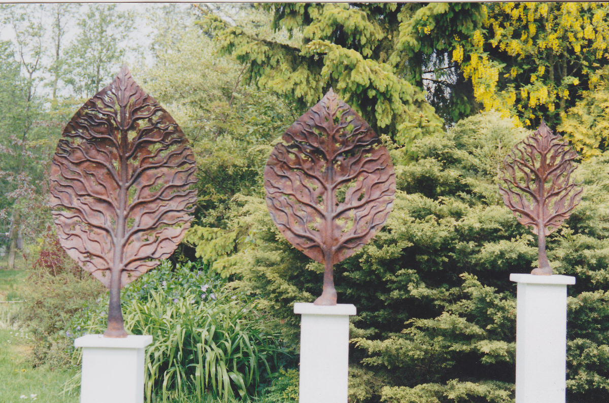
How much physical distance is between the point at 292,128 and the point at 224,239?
3142 millimetres

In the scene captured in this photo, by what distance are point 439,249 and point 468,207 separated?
0.41m

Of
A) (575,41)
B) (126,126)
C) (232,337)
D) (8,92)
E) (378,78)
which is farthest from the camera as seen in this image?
(8,92)

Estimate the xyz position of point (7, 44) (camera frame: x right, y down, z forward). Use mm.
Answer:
(-6665, -3523, 10391)

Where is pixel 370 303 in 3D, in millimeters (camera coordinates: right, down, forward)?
(544, 840, 3807)

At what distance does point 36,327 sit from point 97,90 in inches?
269

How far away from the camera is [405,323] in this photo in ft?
11.6

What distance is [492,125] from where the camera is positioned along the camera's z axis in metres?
4.08

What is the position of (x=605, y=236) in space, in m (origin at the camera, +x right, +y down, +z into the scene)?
(2.49, 0.29, 3.83)

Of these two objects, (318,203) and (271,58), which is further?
(271,58)

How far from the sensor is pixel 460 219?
3.60 m

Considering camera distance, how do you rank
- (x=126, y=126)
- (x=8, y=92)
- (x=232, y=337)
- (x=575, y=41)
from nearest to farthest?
(x=126, y=126)
(x=232, y=337)
(x=575, y=41)
(x=8, y=92)

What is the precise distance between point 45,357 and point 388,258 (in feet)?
12.1

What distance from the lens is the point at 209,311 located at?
3.94 meters

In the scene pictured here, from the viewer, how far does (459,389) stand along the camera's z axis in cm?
331

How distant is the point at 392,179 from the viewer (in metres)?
2.57

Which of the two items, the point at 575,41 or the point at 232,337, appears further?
the point at 575,41

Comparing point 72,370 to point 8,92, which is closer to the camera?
point 72,370

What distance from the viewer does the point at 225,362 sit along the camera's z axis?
3680 mm

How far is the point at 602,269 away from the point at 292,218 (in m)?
2.53

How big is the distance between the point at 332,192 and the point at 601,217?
8.75 ft

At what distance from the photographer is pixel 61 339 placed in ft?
15.3

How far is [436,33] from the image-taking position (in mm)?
5160
